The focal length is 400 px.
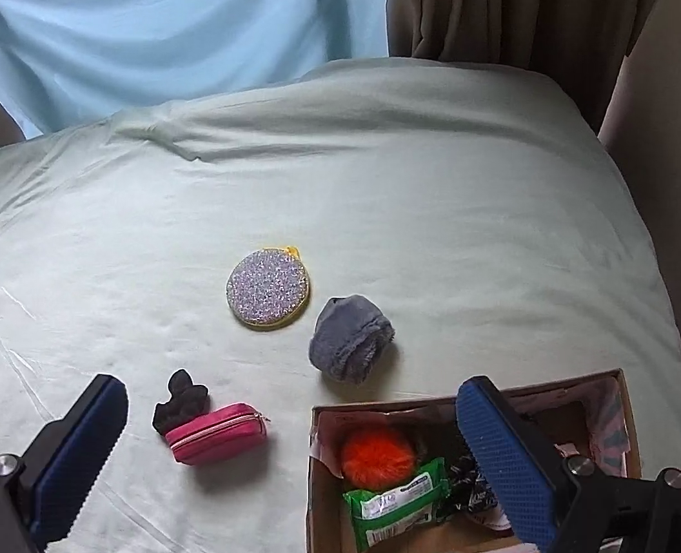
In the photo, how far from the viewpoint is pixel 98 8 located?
26.13 inches

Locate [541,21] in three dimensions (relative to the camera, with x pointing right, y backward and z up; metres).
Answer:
(0.452, -0.640, 0.531)

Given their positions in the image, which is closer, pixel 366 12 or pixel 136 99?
pixel 366 12

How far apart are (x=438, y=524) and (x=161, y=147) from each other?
28.56 inches

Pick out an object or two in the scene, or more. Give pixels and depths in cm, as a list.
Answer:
- orange pom-pom (378, 457): 33.9 cm
- green packet (398, 505): 32.1 cm

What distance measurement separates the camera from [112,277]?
528 millimetres

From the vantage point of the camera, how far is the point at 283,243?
53.2 centimetres

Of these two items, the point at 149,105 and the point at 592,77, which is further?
the point at 149,105

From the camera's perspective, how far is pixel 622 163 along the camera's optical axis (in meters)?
0.73

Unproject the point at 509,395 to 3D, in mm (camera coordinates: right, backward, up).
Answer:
(153, -323, -106)

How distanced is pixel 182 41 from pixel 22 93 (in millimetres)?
568

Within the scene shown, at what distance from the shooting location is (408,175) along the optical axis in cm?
56.6

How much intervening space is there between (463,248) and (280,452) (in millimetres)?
336

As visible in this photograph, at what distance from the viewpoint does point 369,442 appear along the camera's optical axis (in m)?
0.35

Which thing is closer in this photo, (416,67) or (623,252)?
(623,252)

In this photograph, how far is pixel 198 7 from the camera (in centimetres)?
72.5

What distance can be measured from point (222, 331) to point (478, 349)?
312 millimetres

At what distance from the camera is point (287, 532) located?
0.36m
